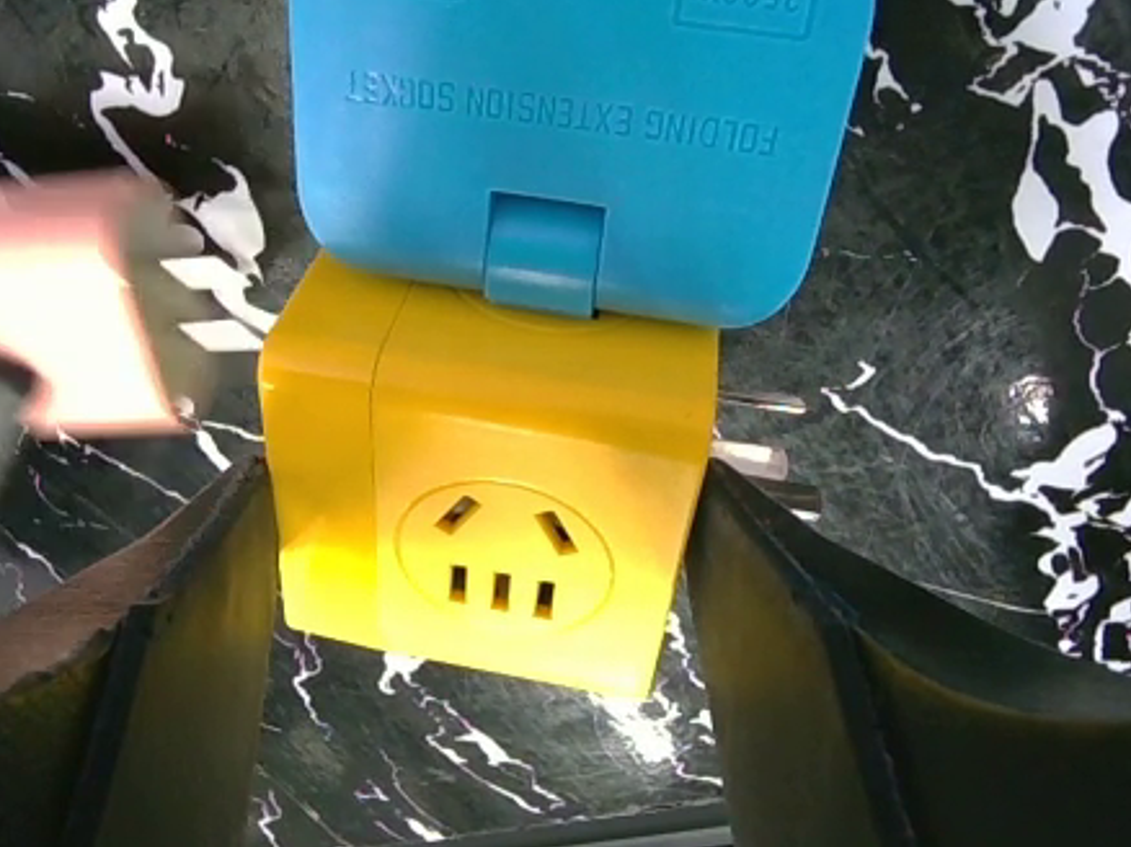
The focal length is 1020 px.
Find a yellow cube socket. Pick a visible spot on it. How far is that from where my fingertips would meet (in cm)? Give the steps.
Where the fingertips would meet: pixel (488, 483), depth ≈ 14.9 cm
Yellow cube socket: pixel (486, 468), depth ≈ 13.0 cm
Forward = object depth − fingertip depth = 13.0 − 14.9 = -1.9 cm
Right of the fingertips ≈ 0.0 cm
Down from the fingertips ≈ -0.4 cm
Straight-line distance = √(forward² + right² + down²) = √((-1.9)² + 0.0² + (-0.4)²) = 1.9 cm
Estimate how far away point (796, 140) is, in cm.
11.4
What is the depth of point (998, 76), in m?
0.147
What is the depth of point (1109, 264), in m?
0.161
